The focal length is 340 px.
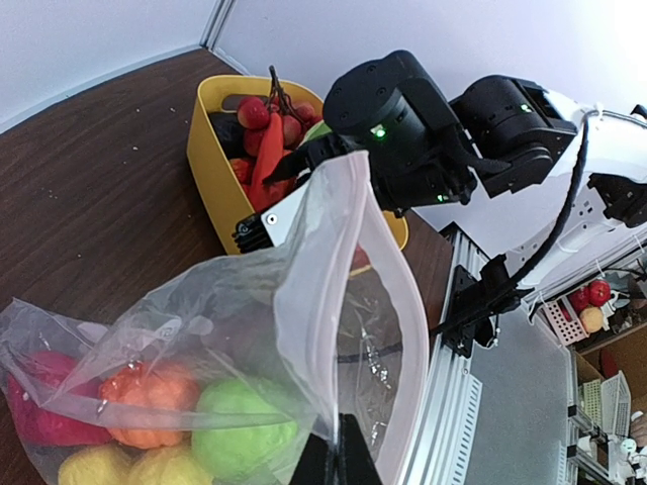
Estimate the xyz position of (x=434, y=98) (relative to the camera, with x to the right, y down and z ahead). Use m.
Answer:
(0.060, -0.091, 0.179)

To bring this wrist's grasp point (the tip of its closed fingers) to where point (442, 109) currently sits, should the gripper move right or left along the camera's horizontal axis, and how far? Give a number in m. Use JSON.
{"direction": "right", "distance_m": 0.066}

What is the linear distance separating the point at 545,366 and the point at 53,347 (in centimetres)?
92.6

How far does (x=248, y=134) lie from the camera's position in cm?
41.2

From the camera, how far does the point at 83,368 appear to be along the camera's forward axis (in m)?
0.239

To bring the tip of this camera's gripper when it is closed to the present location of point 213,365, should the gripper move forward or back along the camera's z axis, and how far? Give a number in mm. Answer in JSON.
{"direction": "forward", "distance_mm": 142}

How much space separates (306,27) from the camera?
1.875ft

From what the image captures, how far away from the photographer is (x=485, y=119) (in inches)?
8.15

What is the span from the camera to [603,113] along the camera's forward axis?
0.702 ft

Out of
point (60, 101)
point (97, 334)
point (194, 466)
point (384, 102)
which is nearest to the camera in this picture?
point (384, 102)

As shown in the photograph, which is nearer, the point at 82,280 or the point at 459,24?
the point at 82,280

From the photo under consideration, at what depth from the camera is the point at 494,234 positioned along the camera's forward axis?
73.2cm

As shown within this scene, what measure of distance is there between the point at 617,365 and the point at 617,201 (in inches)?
95.12

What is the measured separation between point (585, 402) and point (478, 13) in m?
1.485

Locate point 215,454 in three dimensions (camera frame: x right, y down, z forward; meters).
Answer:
(-0.080, 0.139, 0.198)

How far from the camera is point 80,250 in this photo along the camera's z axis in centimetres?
30.4

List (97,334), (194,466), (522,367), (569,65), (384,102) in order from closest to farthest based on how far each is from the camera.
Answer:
(384,102)
(194,466)
(97,334)
(569,65)
(522,367)

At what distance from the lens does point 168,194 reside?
0.403m

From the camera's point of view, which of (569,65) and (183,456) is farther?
(569,65)

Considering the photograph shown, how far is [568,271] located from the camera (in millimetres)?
683

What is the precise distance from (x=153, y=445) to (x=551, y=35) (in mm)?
768

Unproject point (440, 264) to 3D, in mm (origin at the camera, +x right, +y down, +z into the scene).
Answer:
(213, 22, 646)

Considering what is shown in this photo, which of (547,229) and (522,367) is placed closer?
(547,229)

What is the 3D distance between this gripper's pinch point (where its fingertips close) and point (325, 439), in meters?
0.019

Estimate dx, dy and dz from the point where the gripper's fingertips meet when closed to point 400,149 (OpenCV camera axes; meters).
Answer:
(0.041, -0.117, 0.107)

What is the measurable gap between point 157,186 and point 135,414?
29.1 centimetres

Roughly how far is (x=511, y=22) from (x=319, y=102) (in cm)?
36.9
